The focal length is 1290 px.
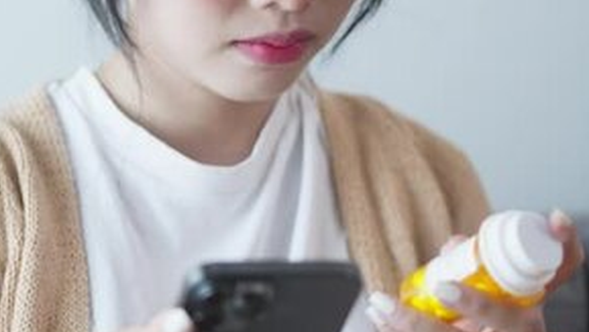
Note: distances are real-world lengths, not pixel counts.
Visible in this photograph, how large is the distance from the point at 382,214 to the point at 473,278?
0.31 meters

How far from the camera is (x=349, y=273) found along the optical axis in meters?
0.61

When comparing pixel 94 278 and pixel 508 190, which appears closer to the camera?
pixel 94 278

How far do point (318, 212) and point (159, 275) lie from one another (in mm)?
133

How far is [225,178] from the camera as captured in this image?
0.92 m

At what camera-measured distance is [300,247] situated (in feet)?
3.06

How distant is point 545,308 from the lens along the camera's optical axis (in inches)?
47.4

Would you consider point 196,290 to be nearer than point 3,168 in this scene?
Yes

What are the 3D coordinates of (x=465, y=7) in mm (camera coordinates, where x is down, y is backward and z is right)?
(-171, -1385, 184)

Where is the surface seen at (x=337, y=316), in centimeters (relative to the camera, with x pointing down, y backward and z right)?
(7, -64, 2)

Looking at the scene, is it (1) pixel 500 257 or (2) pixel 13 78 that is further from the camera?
(2) pixel 13 78

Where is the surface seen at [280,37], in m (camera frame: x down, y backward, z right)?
(-0.08, -0.82, -0.01)

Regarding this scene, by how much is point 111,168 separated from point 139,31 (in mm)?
107

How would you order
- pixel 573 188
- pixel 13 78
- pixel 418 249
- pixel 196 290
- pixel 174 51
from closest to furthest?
pixel 196 290 → pixel 174 51 → pixel 418 249 → pixel 13 78 → pixel 573 188

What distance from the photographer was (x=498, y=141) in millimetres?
1425

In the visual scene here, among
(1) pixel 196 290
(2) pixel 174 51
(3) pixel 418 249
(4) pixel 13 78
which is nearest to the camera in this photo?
(1) pixel 196 290

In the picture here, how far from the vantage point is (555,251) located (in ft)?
2.14

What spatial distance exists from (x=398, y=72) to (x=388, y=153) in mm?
362

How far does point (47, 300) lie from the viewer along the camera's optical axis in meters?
0.85

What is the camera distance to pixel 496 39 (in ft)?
4.60

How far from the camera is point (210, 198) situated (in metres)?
0.92

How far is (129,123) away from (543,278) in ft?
1.18

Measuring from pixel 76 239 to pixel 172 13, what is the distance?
176 millimetres
